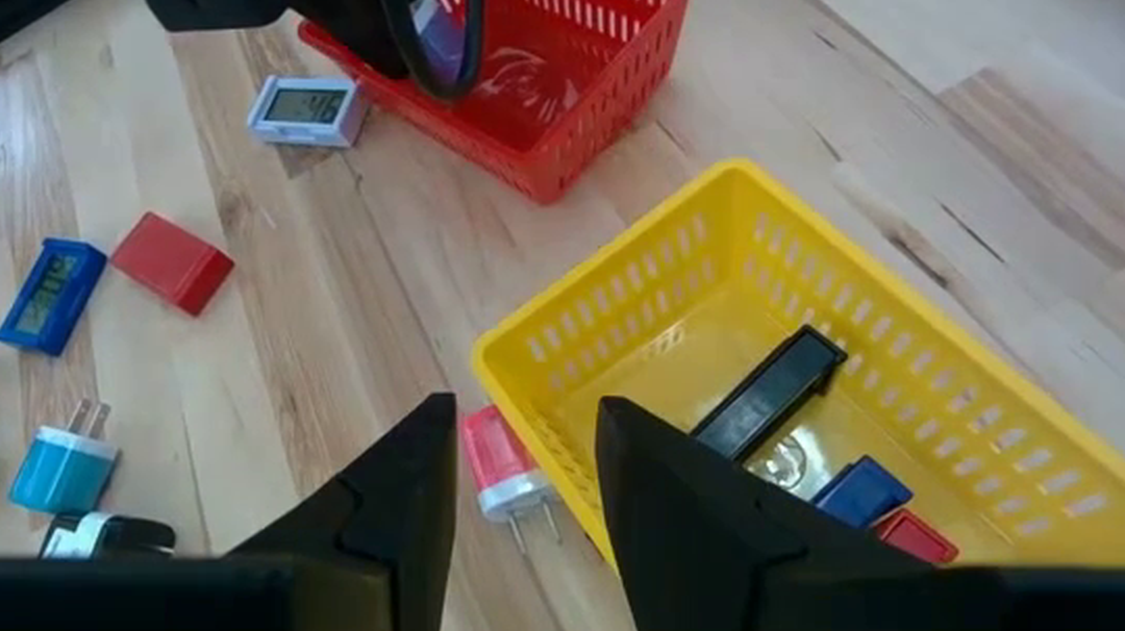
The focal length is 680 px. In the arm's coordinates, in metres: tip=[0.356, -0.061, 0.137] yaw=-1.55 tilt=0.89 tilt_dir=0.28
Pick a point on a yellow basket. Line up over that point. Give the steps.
Yellow basket: pixel (632, 336)
Going straight down, the gripper lands at: (626, 553)
Error right in the image ≈ 0.012 m
Error up in the image ≈ 0.076 m
Image right, in the arm's axes = (cos(yaw), sin(yaw)) = (cos(-1.55), sin(-1.55)) = (0.021, -1.000)
Image up, in the arm's axes = (-sin(yaw), cos(yaw)) = (1.000, 0.021)
Move = error right × image right + error up × image up = 0.012 × (0.021, -1.000) + 0.076 × (1.000, 0.021) = (0.076, -0.010) m
New position = tip + move = (0.356, -0.061) + (0.076, -0.010) = (0.432, -0.071) m
Length of the move = √(0.076² + (-0.010)²) = 0.077 m
Lined up before moving (within 0.02 m)? 0.077 ≥ 0.02, so no
